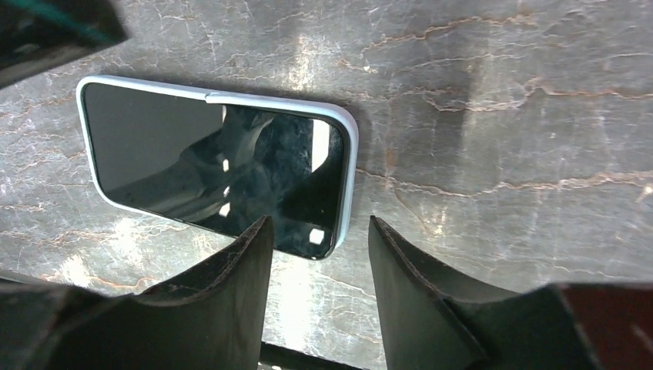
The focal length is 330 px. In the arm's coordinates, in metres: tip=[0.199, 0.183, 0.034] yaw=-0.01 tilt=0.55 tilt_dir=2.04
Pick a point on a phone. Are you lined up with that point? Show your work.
Phone: pixel (209, 158)
Spot straight below the gripper: (328, 211)
Gap right in the picture ≈ -0.062 m
Gap up in the picture ≈ 0.021 m
Picture right, in the arm's axes = (cos(yaw), sin(yaw)) = (cos(-0.01), sin(-0.01)) = (1.000, -0.010)
Picture up, in the arm's axes = (-sin(yaw), cos(yaw)) = (0.010, 1.000)
Move = gap right × picture right + gap up × picture up = -0.062 × (1.000, -0.010) + 0.021 × (0.010, 1.000) = (-0.062, 0.022) m
Target = tip + move = (0.199, 0.183) + (-0.062, 0.022) = (0.137, 0.205) m
Length of the move = √((-0.062)² + 0.022²) = 0.066 m
Lined up (within 0.02 m)? 0.066 ≥ 0.02, so no
